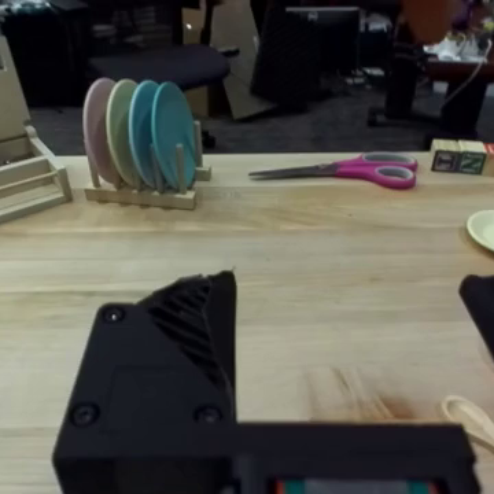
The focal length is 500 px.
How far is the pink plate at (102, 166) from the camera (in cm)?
51.5
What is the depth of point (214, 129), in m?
2.844
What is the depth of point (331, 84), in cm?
343.8
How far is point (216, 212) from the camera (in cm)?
54.9
